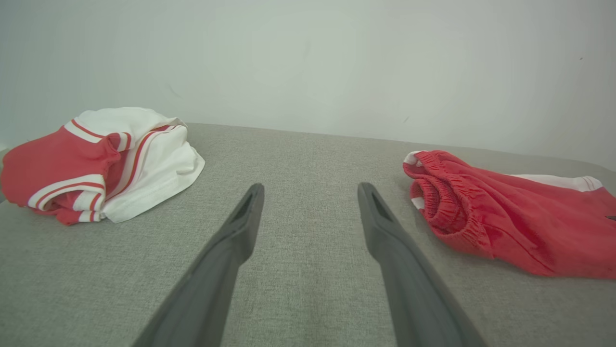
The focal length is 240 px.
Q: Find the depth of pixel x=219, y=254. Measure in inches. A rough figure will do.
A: It's about 3 inches away.
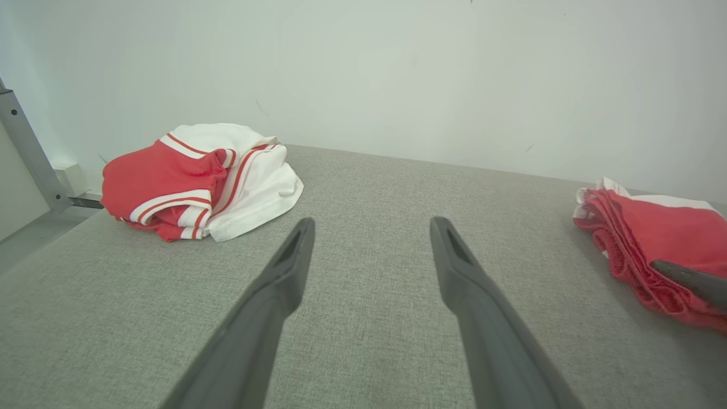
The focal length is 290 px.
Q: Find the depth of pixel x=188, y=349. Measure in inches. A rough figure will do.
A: It's about 7 inches away.
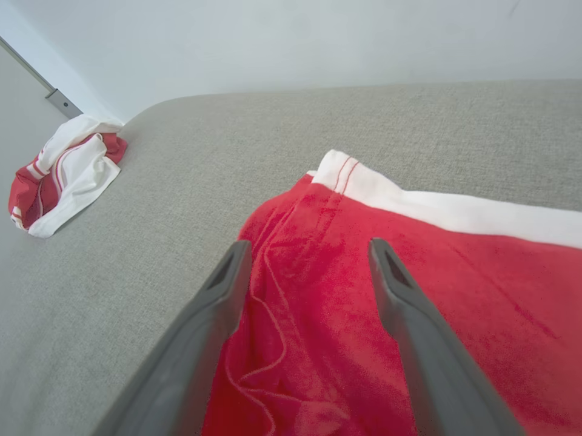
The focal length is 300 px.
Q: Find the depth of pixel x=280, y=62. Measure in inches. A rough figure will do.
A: It's about 21 inches away.
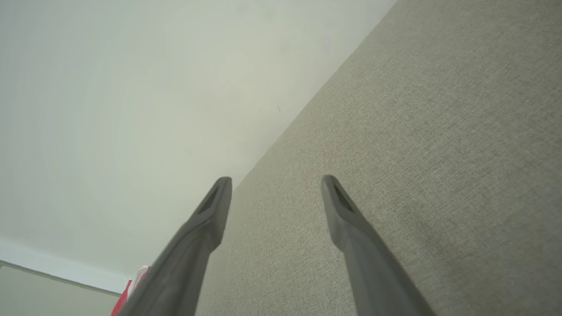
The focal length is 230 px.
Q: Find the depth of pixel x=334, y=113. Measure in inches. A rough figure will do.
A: It's about 13 inches away.
